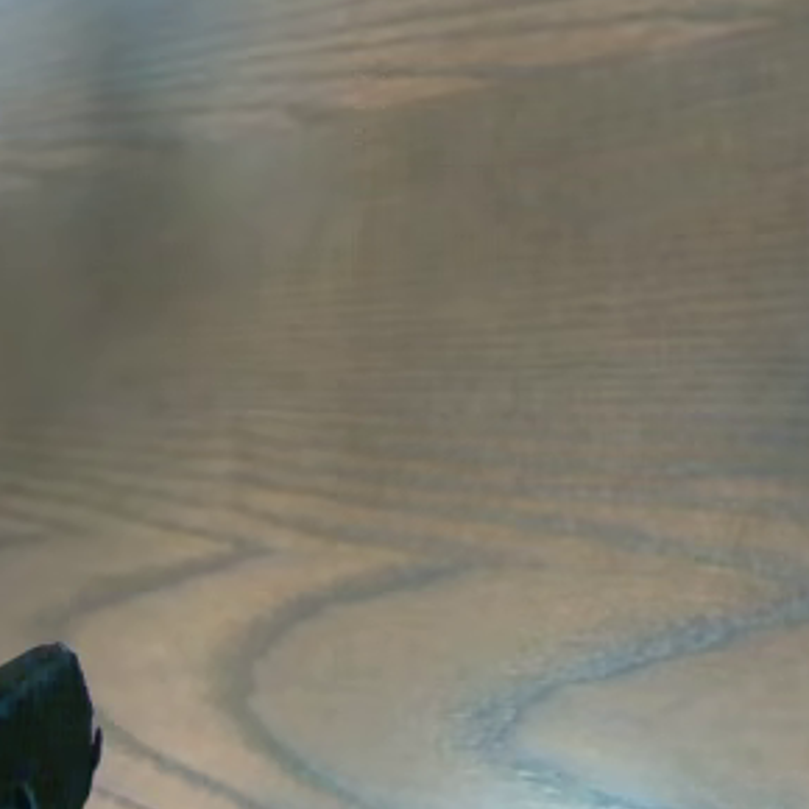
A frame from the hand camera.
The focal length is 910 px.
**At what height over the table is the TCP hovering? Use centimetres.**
14.4 cm.

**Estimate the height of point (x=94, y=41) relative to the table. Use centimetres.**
0.0 cm.

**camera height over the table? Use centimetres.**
23.4 cm.

